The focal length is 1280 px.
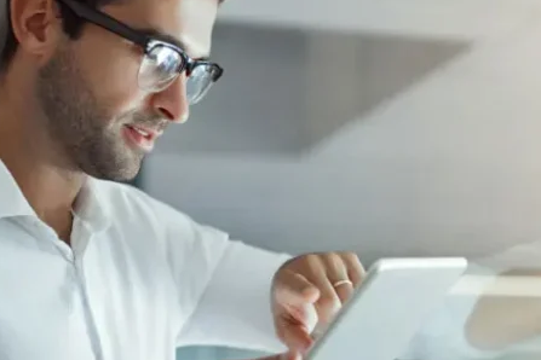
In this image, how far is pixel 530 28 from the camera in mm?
1913

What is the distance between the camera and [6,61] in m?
1.49

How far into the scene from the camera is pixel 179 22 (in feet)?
4.66

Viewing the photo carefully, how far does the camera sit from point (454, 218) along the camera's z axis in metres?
1.82

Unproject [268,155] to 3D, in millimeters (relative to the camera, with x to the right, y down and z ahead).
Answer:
(-3, -33, 1727)

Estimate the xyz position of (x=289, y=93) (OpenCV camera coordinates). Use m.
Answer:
(0.03, -0.12, 1.75)

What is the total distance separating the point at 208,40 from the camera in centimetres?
146

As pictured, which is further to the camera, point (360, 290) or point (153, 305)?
point (153, 305)

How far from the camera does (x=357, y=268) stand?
1569 mm

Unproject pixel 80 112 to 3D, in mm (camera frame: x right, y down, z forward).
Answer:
(-207, -73, 1419)

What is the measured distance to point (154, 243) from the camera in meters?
1.62

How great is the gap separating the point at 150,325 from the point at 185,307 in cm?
7

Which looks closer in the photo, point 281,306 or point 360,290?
point 360,290

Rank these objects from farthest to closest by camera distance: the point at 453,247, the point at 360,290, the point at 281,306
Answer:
the point at 453,247 → the point at 281,306 → the point at 360,290

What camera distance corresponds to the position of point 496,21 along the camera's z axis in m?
1.88

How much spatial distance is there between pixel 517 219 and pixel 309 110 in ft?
1.19

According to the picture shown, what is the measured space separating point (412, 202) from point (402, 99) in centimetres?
15

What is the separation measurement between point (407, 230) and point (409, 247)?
24 mm

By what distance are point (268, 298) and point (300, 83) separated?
318 millimetres

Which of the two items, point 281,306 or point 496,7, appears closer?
point 281,306

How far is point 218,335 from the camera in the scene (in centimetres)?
167

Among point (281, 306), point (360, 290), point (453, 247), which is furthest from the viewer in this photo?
point (453, 247)

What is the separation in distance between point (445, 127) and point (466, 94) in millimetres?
61
